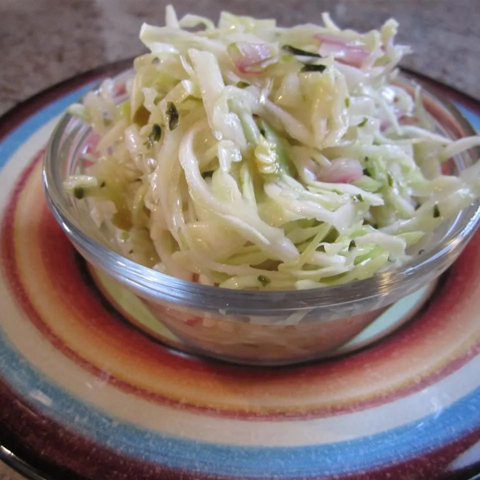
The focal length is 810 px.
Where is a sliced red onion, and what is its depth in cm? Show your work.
Pixel: (342, 50)
Edge pixels: (313, 36), (365, 59)
Size in the image = sqrt((365 - 313)**2 + (59 - 36)**2) = 57 px
True size ~ 1.6 cm
Depth = focal length * true size / size in the image = 810 * 1.6 / 57 = 22.7 cm
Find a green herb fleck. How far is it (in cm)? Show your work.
Pixel: (300, 51)
Edge pixels: (281, 47), (321, 57)
Size in the image = sqrt((321 - 281)**2 + (57 - 47)**2) = 41 px
True size ~ 1.1 cm
Depth = focal length * true size / size in the image = 810 * 1.1 / 41 = 21.7 cm
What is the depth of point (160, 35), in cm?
22.2
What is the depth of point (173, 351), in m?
0.212
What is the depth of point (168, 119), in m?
0.208
